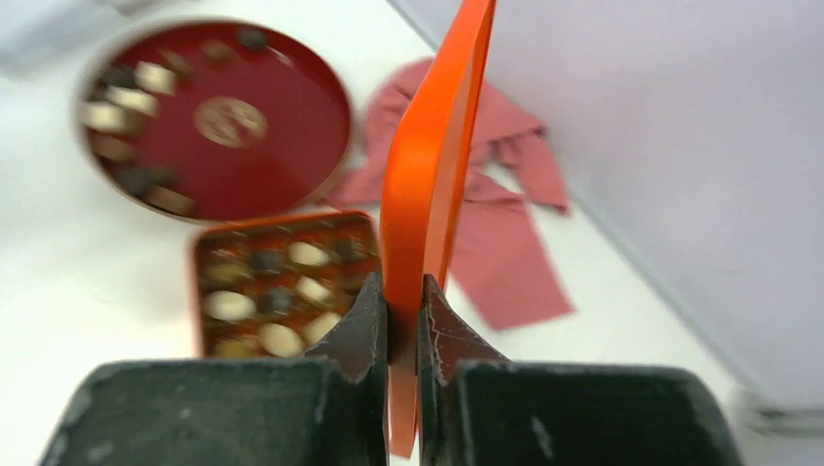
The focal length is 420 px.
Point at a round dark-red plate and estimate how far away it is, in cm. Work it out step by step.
Pixel: (250, 177)
Edge pixels: (126, 141), (346, 94)
Span in pixels = √((346 − 126)² + (141 − 94)²) = 225 px
Physical span ≈ 26.2 cm
Distance from the camera = focal length × physical span ÷ span in pixels = 420 × 26.2 ÷ 225 = 48.9 cm
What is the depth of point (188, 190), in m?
0.46
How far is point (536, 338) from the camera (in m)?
0.51
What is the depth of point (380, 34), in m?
0.65
